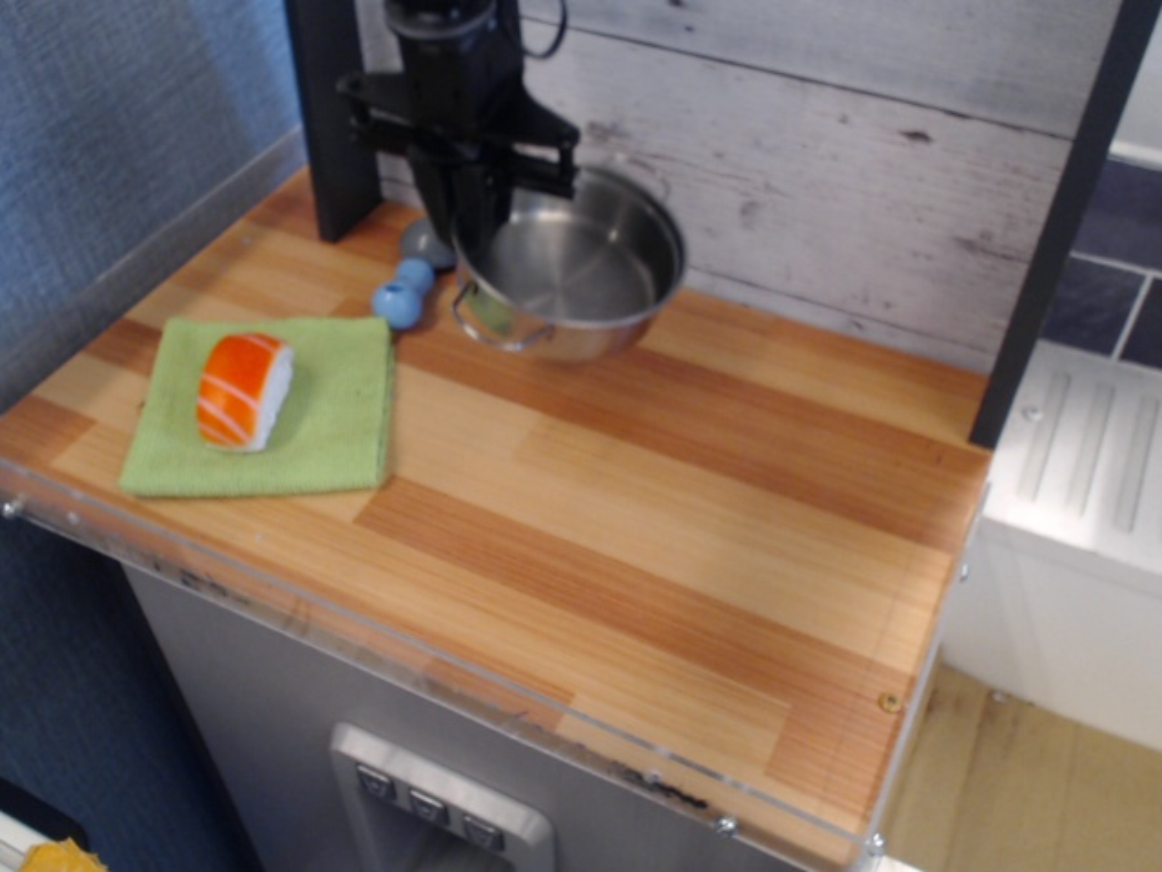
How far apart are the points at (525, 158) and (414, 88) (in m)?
0.051
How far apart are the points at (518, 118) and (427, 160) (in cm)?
4.2
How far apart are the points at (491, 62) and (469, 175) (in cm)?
4.4
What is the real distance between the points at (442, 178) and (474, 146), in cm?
1.9
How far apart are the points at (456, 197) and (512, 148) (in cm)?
3.8
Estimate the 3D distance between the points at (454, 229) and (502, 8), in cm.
10.0
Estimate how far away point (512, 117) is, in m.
0.426
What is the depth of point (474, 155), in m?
0.435
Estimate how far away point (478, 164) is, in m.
0.433
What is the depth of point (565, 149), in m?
0.417
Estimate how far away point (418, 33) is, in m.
0.384
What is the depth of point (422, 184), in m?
0.451
